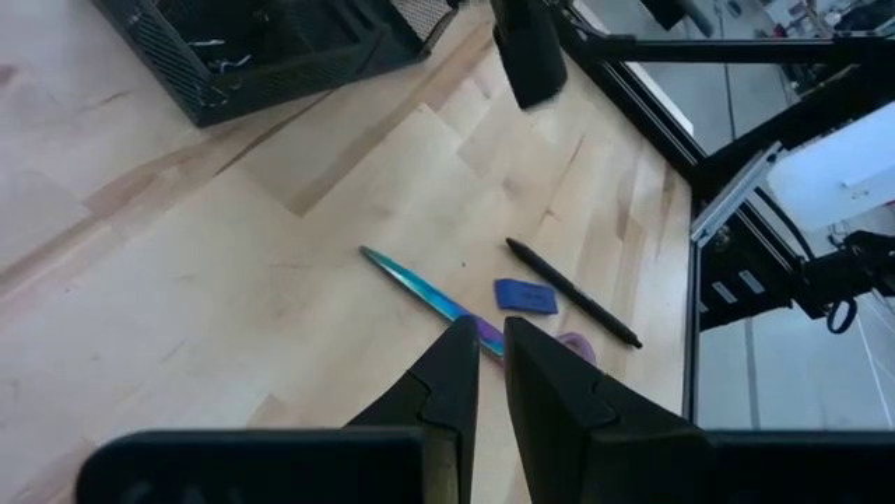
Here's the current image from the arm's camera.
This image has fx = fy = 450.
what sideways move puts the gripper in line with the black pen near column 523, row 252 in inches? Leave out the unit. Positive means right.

+1.6

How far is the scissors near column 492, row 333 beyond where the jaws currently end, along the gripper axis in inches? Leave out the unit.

6.1

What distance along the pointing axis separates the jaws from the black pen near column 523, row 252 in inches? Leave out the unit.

8.5

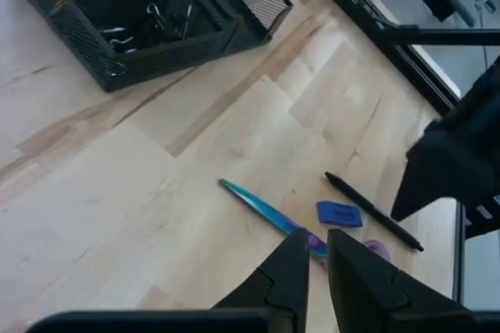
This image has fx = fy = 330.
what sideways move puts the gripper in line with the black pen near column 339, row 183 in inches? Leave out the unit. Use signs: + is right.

+1.6

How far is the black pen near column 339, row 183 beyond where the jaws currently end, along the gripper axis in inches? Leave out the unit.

8.6

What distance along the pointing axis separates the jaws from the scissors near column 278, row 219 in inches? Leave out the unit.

5.8

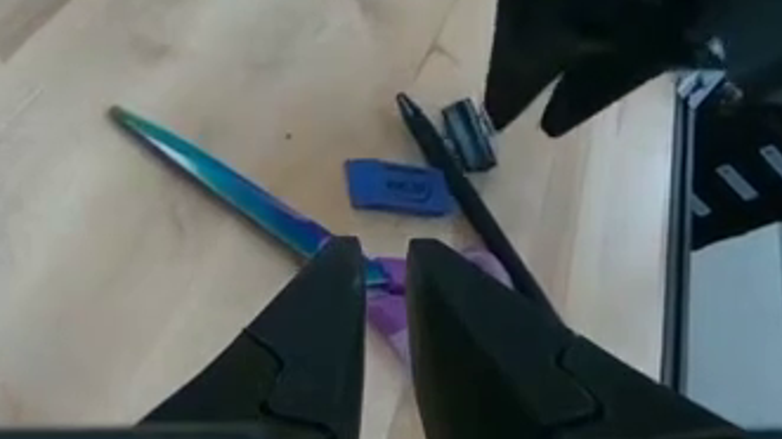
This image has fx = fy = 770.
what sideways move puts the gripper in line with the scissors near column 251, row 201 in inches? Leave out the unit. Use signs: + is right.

-1.4

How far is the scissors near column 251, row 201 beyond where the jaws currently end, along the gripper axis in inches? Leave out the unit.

5.9

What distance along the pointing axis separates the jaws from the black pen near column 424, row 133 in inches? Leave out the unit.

8.9

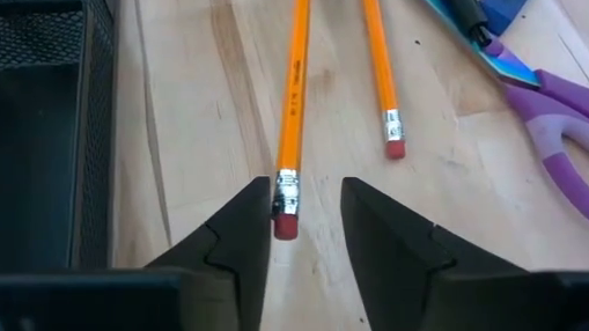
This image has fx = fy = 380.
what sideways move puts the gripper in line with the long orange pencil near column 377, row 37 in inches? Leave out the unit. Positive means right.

+1.5

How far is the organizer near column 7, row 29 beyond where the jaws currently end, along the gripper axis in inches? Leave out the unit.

1.9

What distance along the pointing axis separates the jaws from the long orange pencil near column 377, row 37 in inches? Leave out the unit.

3.4

